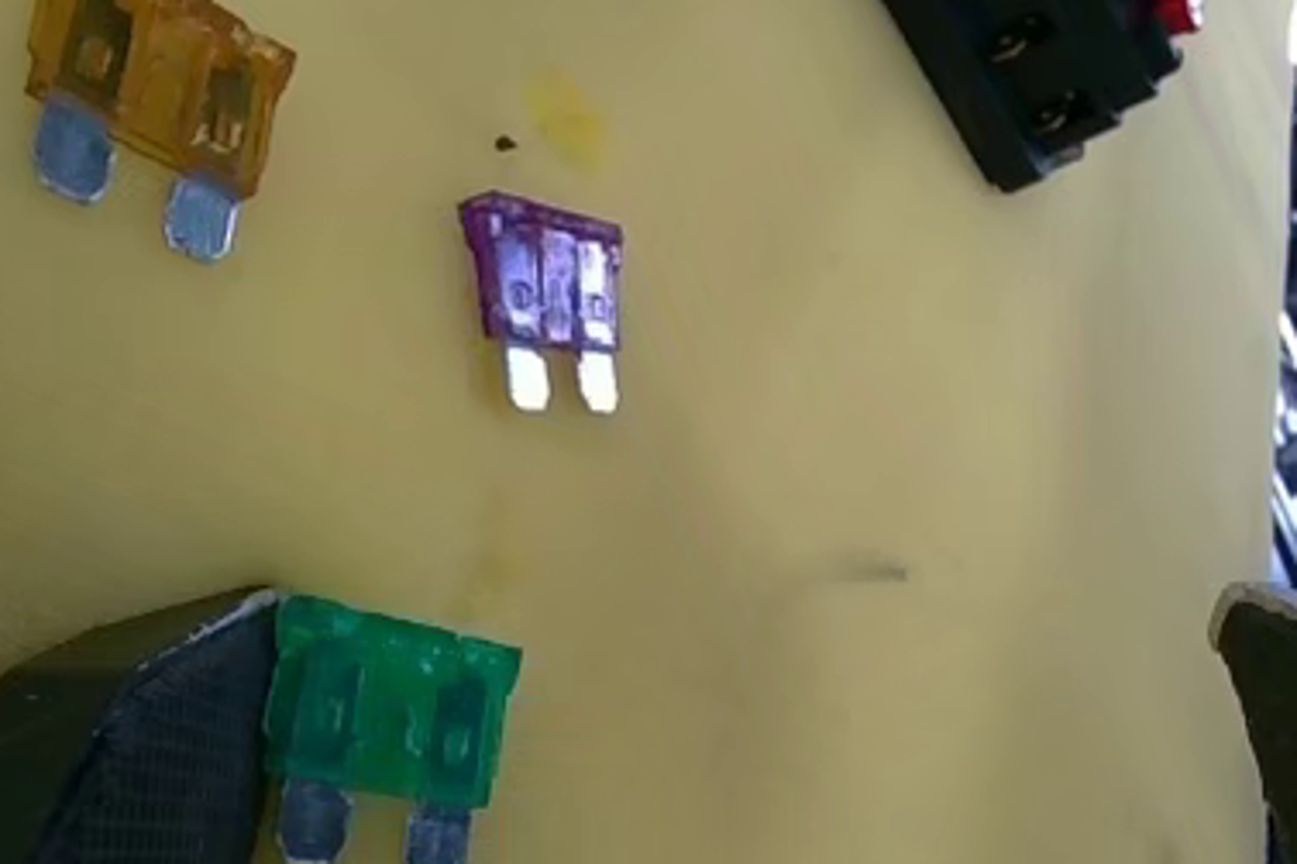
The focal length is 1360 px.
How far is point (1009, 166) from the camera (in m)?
0.227
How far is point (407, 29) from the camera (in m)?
0.124
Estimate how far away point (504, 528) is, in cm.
11.7
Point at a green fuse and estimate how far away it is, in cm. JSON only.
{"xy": [390, 703], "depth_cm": 9.8}
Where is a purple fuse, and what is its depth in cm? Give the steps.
Pixel: (548, 263)
Edges: (541, 204), (541, 407)
Span in pixels = 407 − 204 = 203 px
True span ≈ 1.9 cm
Depth = focal length × true span ÷ span in pixels = 1360 × 1.9 ÷ 203 = 12.7 cm
